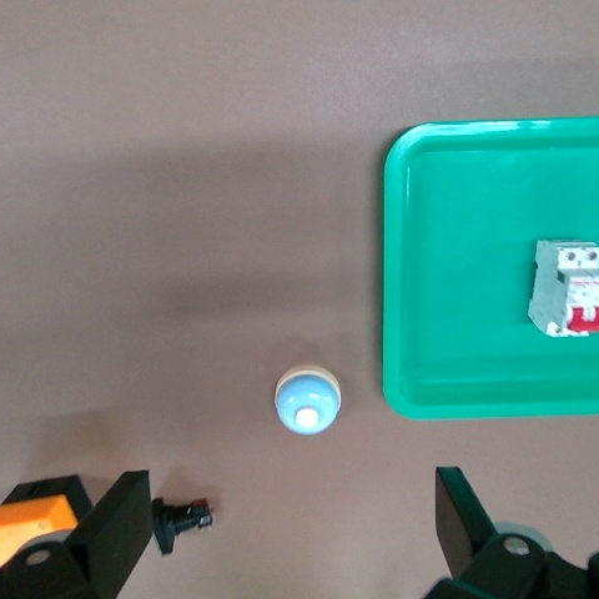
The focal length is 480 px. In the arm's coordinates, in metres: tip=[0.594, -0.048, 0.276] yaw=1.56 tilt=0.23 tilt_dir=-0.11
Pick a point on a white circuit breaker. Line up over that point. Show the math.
White circuit breaker: at (573, 290)
Going straight down, the gripper lands at: (315, 262)
Offset right in the picture: about 0.201 m
Offset up in the picture: about -0.008 m
Picture right, in the arm's axes = (cos(yaw), sin(yaw)) = (cos(1.56), sin(1.56)) = (0.011, 1.000)
Picture up, in the arm's axes = (-sin(yaw), cos(yaw)) = (-1.000, 0.011)
Move = offset right * picture right + offset up * picture up = 0.201 * (0.011, 1.000) + (-0.008) * (-1.000, 0.011) = (0.010, 0.201) m
Goal = tip + move = (0.594, -0.048) + (0.010, 0.201) = (0.604, 0.153) m
Distance to move = sqrt(0.010^2 + 0.201^2) = 0.201 m
Lined up already (within 0.02 m)? 0.201 >= 0.02, so no
